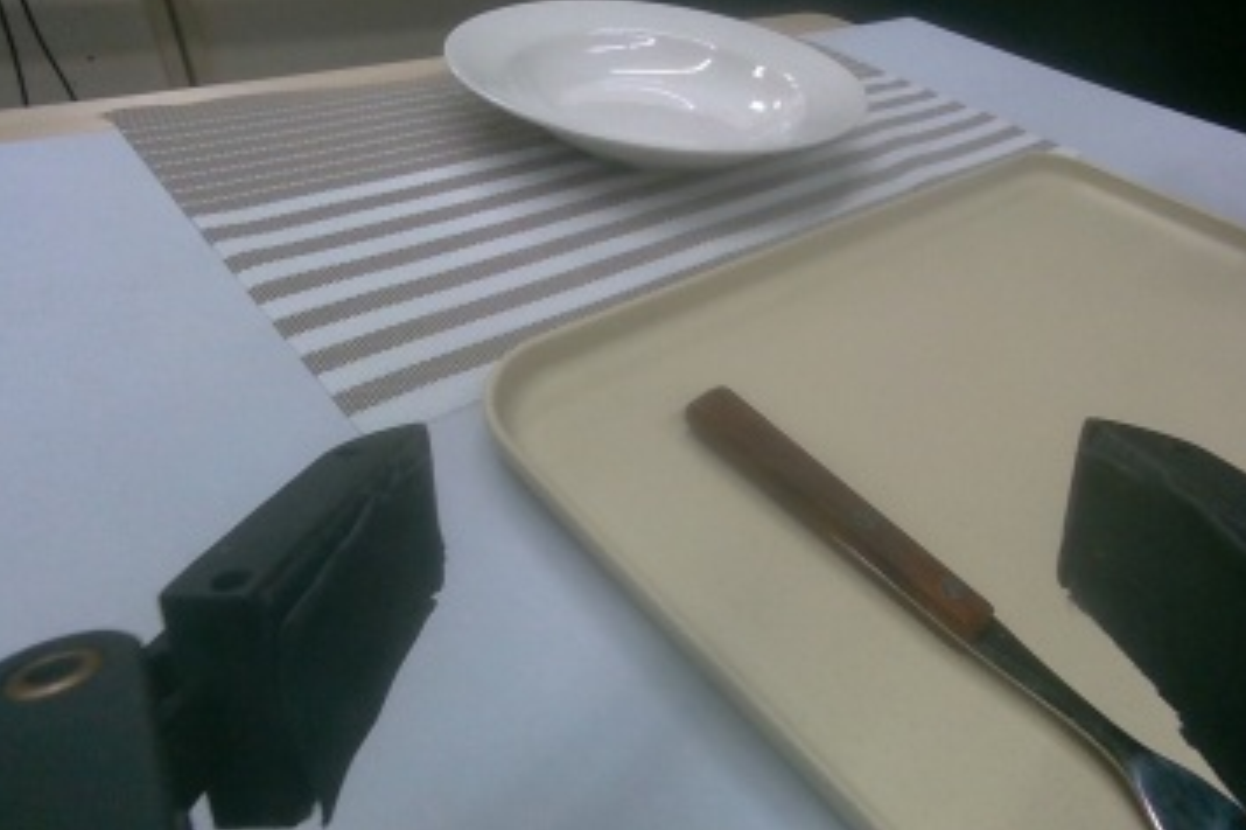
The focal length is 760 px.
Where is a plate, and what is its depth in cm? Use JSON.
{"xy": [673, 89], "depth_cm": 44.0}
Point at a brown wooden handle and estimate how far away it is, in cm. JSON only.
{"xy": [733, 429], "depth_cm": 22.1}
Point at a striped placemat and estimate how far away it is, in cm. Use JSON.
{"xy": [421, 232], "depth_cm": 30.4}
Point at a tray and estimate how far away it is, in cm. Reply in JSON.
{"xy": [1034, 299], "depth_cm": 32.0}
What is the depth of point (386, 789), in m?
0.150
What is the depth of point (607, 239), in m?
0.317
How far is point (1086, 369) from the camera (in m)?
0.285
